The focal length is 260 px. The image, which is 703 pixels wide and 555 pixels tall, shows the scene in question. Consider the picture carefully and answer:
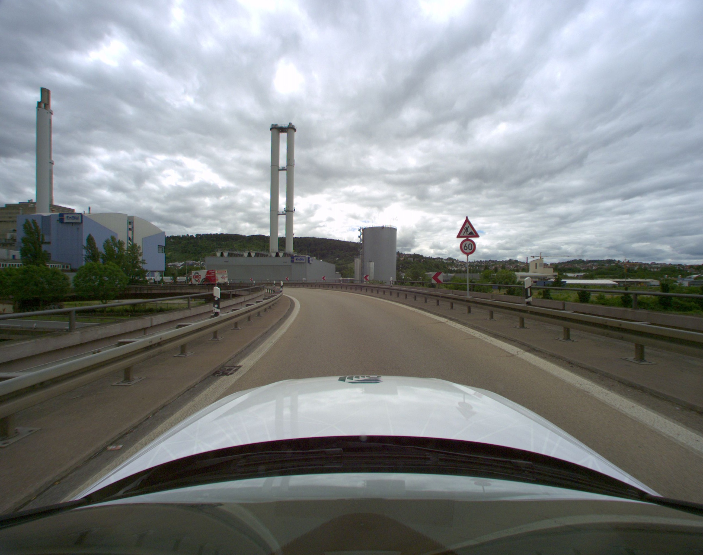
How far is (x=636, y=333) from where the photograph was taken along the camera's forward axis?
388 cm

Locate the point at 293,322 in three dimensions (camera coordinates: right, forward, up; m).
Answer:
(-2.21, 9.27, -1.63)

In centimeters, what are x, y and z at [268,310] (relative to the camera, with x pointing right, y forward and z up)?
(-407, 1219, -158)

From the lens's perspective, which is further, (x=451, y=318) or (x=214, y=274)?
(x=214, y=274)

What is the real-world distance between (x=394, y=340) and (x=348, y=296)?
1444 cm

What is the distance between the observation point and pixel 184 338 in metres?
4.52

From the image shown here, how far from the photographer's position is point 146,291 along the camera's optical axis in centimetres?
5133

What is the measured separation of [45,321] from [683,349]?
6632 centimetres

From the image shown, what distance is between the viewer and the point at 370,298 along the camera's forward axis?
17968 mm

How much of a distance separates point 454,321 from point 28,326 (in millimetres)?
59177

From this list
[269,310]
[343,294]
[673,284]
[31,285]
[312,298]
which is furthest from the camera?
[673,284]

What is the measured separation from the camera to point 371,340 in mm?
6400

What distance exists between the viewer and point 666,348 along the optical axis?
11.4 ft

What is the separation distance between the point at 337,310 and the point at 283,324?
3.88 m

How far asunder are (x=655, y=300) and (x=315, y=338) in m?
97.0

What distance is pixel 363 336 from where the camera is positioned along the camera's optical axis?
677 cm

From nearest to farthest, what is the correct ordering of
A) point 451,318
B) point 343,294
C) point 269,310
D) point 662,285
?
point 451,318 < point 269,310 < point 343,294 < point 662,285

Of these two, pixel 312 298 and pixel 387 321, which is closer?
pixel 387 321

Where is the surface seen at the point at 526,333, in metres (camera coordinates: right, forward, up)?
(3.94, 6.09, -1.32)

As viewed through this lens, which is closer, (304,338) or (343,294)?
(304,338)

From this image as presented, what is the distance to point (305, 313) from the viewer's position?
38.4 ft

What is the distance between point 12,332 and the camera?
32238mm

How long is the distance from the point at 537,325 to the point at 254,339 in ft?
24.2
